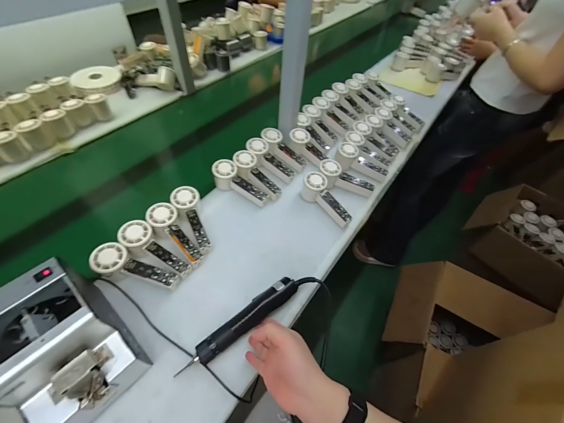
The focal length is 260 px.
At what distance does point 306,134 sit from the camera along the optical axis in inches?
28.44

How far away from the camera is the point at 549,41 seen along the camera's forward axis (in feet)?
2.197

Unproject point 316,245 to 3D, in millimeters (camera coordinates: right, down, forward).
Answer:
(76, 77, 580)

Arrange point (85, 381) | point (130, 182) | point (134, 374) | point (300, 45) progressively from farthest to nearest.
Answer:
point (130, 182)
point (300, 45)
point (134, 374)
point (85, 381)

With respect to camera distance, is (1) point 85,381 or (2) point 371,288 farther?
(2) point 371,288

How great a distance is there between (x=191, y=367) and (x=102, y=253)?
0.827 ft

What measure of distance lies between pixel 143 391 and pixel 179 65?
0.910m

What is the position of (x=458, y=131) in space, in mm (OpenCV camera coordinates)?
(628, -285, 921)

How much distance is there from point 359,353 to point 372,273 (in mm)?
386

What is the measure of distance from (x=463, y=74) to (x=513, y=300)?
98.1cm

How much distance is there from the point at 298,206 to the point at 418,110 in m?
0.704

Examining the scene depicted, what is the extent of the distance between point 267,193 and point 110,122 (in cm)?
56.2

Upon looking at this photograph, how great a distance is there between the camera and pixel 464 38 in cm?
134.5

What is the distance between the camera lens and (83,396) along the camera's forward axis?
328 mm

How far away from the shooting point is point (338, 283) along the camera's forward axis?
1.150m

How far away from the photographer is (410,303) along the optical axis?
0.987m

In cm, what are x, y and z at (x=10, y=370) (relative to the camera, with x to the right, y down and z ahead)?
(-30.3, 17.7, 28.9)

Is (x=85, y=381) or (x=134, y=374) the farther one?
(x=134, y=374)

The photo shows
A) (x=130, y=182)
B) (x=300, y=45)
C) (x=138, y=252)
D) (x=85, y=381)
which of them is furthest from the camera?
(x=130, y=182)

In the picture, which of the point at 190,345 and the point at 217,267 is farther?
the point at 217,267

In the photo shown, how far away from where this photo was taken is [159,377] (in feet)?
1.323

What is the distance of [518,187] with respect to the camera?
128.8cm

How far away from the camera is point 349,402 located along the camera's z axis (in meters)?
0.305
